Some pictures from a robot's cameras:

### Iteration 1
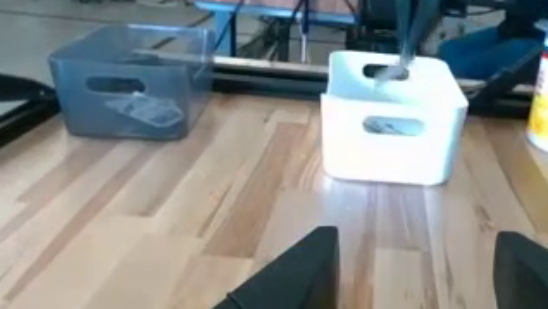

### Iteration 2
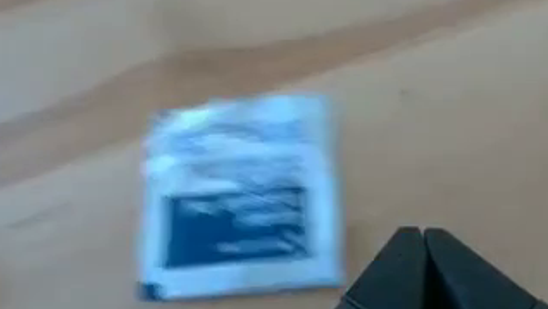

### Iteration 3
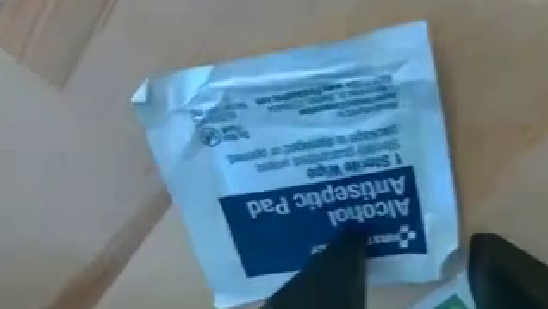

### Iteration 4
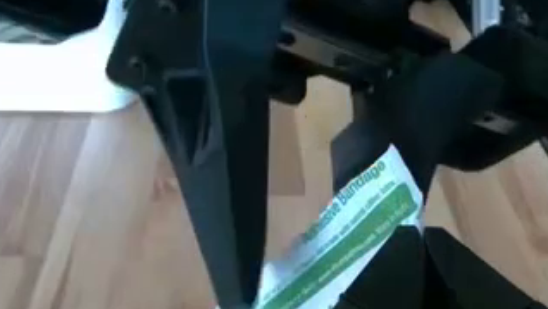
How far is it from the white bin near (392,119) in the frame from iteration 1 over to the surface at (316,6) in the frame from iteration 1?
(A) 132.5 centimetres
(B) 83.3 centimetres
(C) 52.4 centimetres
(A) 132.5 centimetres
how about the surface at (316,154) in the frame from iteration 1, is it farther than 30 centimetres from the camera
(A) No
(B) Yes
(B) Yes
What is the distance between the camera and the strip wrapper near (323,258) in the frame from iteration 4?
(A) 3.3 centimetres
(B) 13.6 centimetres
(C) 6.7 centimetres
(B) 13.6 centimetres
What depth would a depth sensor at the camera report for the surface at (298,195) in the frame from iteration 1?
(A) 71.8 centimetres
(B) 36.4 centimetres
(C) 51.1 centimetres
(C) 51.1 centimetres
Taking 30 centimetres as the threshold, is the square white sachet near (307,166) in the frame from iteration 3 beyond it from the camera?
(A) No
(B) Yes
(A) No
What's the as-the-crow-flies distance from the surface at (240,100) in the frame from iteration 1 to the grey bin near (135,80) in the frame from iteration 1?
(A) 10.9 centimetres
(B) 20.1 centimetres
(B) 20.1 centimetres
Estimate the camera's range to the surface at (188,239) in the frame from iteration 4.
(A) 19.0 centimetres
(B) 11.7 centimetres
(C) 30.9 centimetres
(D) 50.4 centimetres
(C) 30.9 centimetres
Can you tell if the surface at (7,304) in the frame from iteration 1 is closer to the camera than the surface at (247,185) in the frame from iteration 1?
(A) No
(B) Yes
(B) Yes
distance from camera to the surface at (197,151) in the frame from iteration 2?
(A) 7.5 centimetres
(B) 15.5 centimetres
(B) 15.5 centimetres
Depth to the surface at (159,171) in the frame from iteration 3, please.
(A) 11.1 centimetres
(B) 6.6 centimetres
(A) 11.1 centimetres
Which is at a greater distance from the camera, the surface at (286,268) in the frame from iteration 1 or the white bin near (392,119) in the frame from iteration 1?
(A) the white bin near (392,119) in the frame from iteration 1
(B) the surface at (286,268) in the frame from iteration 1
(A) the white bin near (392,119) in the frame from iteration 1
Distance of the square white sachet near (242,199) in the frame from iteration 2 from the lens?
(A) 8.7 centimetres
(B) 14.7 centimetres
(B) 14.7 centimetres
